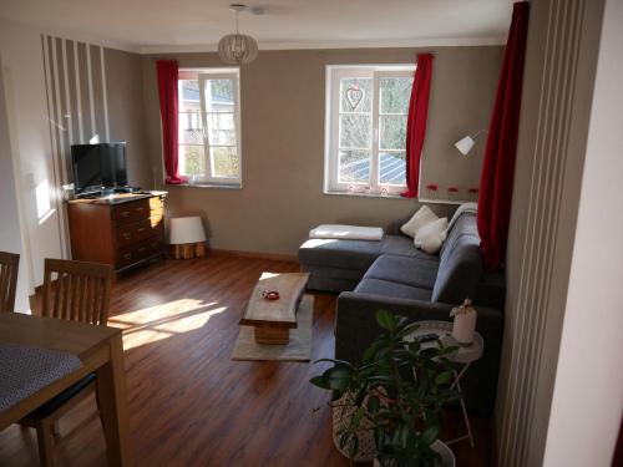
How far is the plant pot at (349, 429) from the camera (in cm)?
231.6
